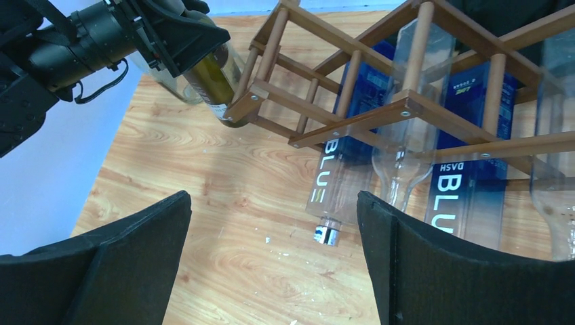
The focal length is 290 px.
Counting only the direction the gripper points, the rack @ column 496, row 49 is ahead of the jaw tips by 0.20 m.
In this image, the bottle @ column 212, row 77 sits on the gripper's left.
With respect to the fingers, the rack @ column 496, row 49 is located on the right.
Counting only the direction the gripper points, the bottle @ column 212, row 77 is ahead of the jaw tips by 0.26 m.
